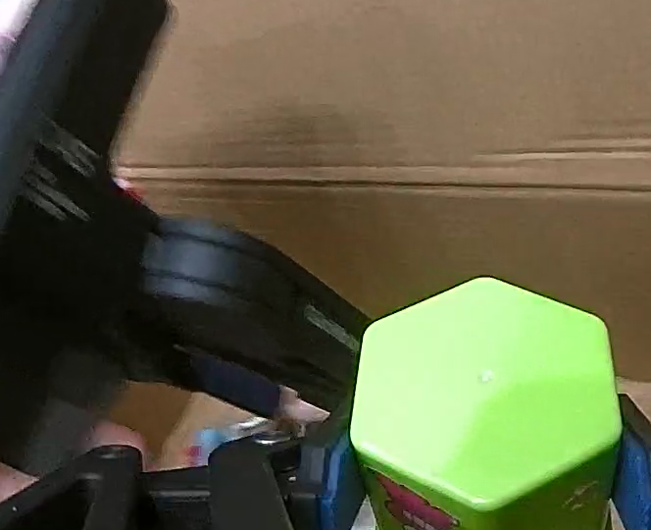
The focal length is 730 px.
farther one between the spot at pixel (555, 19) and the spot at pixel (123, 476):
spot at pixel (555, 19)
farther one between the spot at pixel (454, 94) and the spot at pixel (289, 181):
spot at pixel (289, 181)
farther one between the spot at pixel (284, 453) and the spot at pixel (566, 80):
spot at pixel (566, 80)
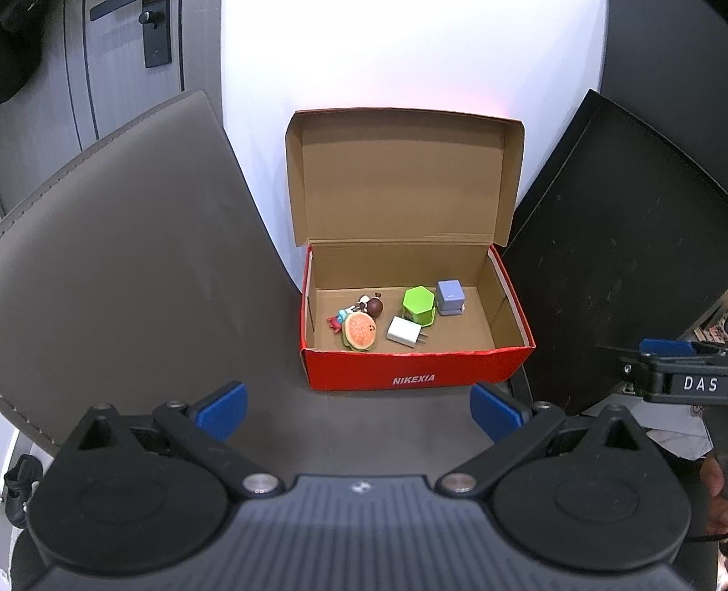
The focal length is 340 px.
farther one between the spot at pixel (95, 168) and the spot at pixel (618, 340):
spot at pixel (618, 340)
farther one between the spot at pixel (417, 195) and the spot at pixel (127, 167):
spot at pixel (417, 195)
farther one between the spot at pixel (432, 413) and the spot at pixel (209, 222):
spot at pixel (432, 413)
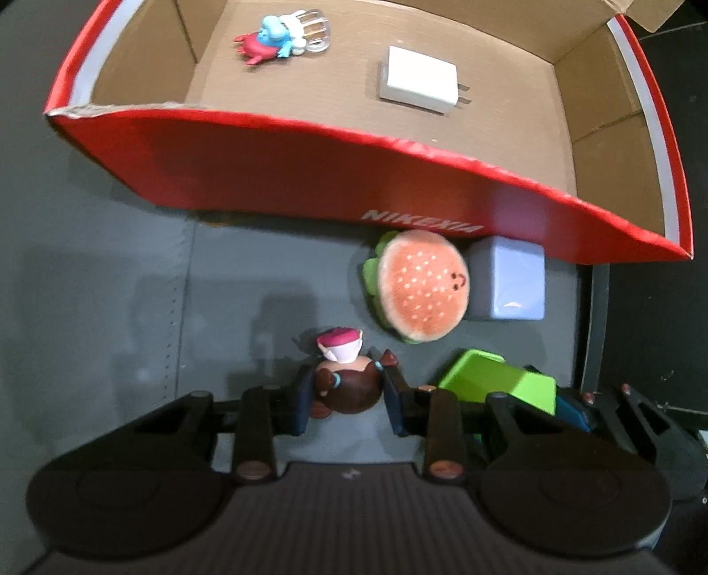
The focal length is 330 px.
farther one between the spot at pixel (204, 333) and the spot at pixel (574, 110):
spot at pixel (574, 110)
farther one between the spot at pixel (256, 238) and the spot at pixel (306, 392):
spot at pixel (256, 238)
